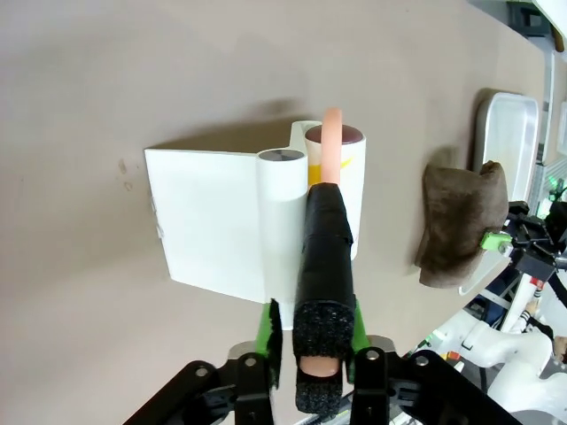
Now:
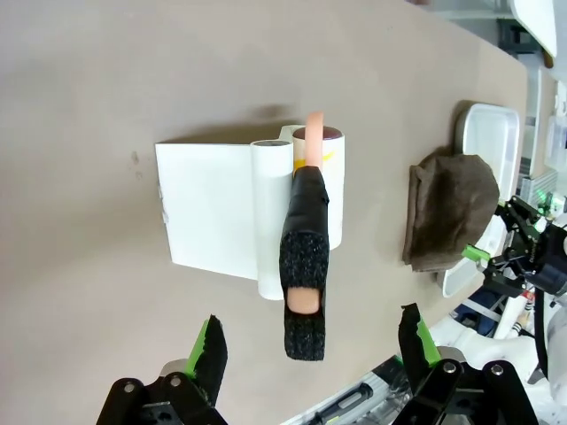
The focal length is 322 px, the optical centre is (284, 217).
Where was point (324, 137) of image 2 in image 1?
[343, 141]
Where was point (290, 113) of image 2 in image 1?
[300, 108]
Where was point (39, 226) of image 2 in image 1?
[22, 247]
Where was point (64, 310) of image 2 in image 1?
[57, 332]
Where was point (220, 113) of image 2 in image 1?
[219, 111]
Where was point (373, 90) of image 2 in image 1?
[392, 79]
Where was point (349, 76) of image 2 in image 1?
[366, 64]
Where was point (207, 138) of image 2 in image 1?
[205, 140]
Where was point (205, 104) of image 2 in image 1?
[202, 100]
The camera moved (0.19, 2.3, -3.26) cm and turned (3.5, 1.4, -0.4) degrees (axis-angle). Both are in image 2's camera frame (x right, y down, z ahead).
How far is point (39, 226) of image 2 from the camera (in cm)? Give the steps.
Same point in image 1: (22, 247)
Lens distortion: too large to triangulate
Depth by eye ≈ 19.5 cm
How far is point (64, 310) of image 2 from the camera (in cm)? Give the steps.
Same point in image 1: (57, 332)
Lens distortion: too large to triangulate
Depth by eye ≈ 22.2 cm
